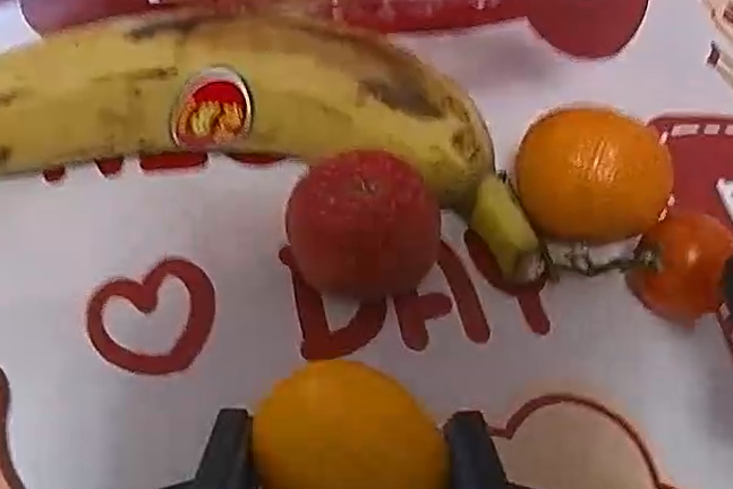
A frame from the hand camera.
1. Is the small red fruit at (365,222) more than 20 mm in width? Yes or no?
Yes
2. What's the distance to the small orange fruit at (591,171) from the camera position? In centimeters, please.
15.6 cm
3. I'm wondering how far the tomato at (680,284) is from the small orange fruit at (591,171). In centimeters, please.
3.7 cm
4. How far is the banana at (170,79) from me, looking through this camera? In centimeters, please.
15.5 cm
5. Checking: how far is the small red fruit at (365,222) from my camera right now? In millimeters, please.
146 mm
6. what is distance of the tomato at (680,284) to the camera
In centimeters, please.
15.8 cm
